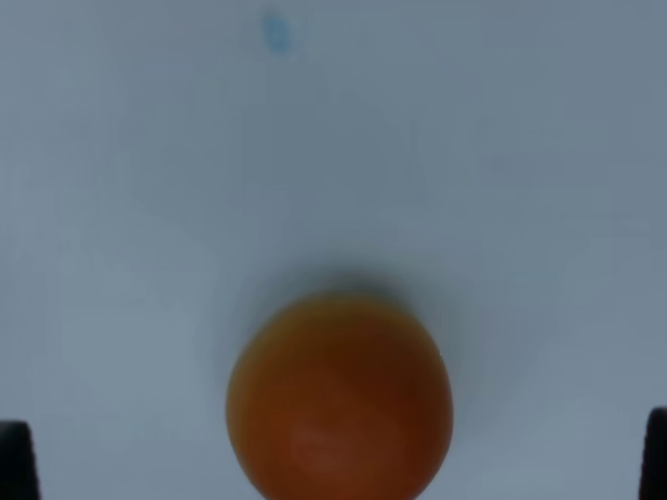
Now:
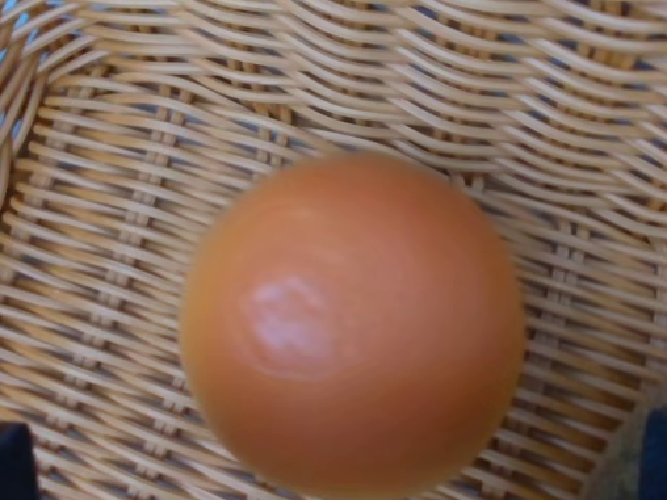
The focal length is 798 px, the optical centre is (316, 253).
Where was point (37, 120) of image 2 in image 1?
out of view
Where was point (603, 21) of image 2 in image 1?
out of view
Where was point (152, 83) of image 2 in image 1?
out of view
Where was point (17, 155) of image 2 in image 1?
out of view
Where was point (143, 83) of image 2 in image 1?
out of view
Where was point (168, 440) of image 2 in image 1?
out of view
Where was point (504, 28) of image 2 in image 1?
out of view
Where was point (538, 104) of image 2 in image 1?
out of view
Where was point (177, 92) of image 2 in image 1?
out of view
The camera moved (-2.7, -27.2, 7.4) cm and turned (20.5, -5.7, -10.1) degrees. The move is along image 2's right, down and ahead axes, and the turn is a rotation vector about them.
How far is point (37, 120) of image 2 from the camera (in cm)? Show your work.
Same point in image 1: out of view, so can't triangulate
Depth by eye: about 19.7 cm
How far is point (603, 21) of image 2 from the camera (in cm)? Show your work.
Same point in image 1: out of view, so can't triangulate
Depth by eye: about 14.0 cm
